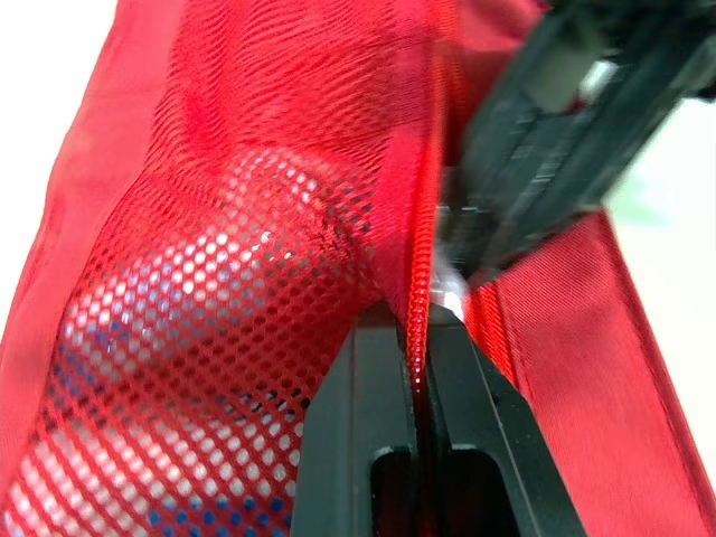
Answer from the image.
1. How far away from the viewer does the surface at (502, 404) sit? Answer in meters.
Roughly 0.063 m from the viewpoint.
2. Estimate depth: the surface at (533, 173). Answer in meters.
Depth: 0.087 m.
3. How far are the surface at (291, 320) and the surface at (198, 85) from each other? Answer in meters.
They're about 0.091 m apart.
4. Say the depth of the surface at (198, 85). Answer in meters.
Maybe 0.141 m.
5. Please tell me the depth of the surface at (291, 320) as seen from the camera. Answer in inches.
Maybe 3.8 in.
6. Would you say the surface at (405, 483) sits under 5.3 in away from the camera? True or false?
true
